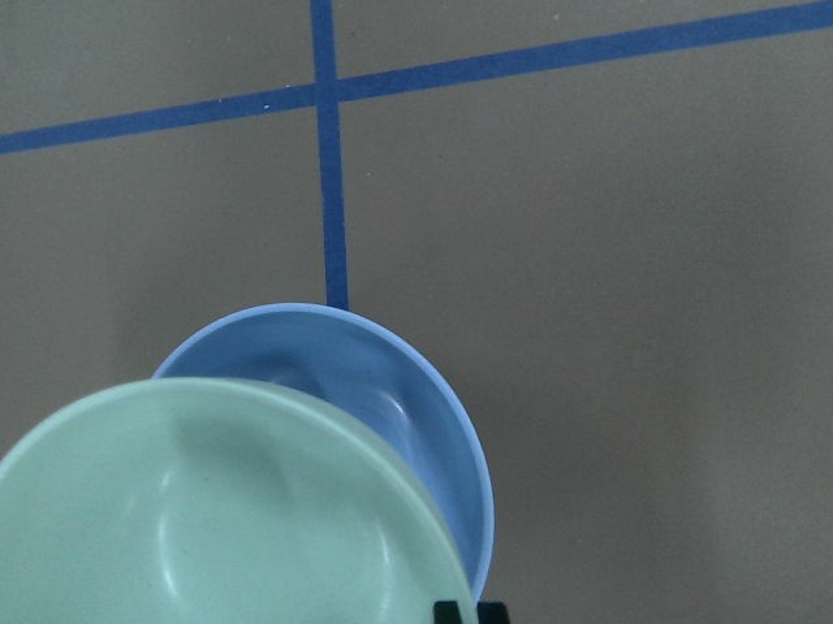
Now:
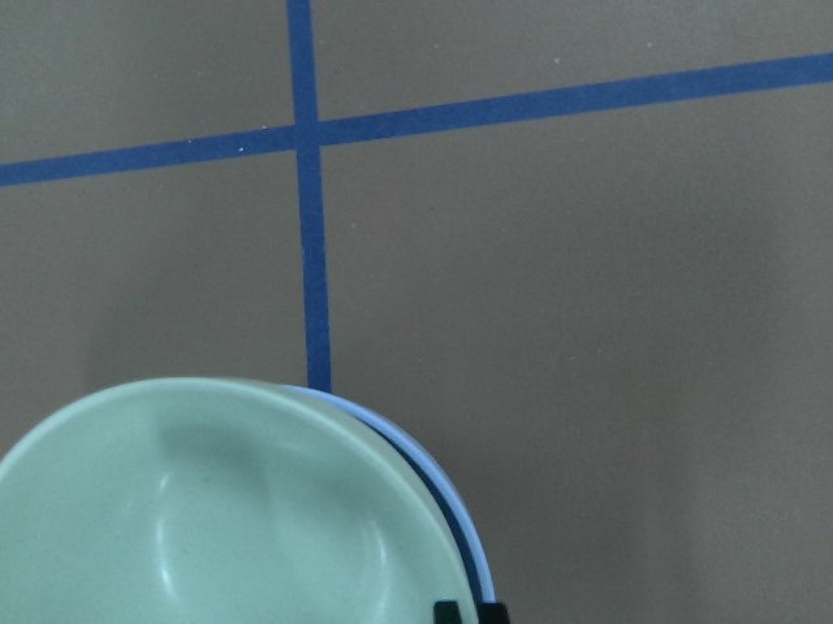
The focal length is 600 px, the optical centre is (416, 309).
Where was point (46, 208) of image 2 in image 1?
[90, 165]
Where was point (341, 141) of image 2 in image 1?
[358, 96]
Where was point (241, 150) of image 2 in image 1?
[266, 107]
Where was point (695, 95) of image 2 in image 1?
[685, 46]
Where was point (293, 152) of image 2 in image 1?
[314, 108]
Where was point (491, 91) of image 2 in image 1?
[495, 47]
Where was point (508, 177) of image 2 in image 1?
[511, 126]
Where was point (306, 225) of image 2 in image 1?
[325, 175]
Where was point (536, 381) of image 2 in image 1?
[536, 314]
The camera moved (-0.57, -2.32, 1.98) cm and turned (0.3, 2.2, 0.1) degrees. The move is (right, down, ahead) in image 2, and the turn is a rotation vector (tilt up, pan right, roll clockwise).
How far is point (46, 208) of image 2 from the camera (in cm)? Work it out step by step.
Same point in image 1: (90, 165)
Lens distortion: small
Corrected for the turn = (90, 165) rotated by (-0.3, -2.2, -0.1) degrees = (60, 166)
Parallax in y = 166 - 208 = -42 px
Pixels from centre = 166 - 309 = -143 px
Depth = (focal length * move down - pixels from centre * move ahead) / parallax = (600 * (-2.32) - (-143) * 1.98) / (-42) = (-1392 - (-283.14)) / (-42) = -1108.86 / (-42) = 26.4 cm
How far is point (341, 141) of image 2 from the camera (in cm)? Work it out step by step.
Same point in image 1: (358, 96)
Lens distortion: small
Corrected for the turn = (358, 96) rotated by (-0.3, -2.2, -0.1) degrees = (334, 99)
Parallax in y = 99 - 141 = -42 px
Pixels from centre = 99 - 309 = -210 px
Depth = (focal length * move down - pixels from centre * move ahead) / parallax = (600 * (-2.32) - (-210) * 1.98) / (-42) = (-1392 - (-415.8)) / (-42) = -976.2 / (-42) = 23.2 cm
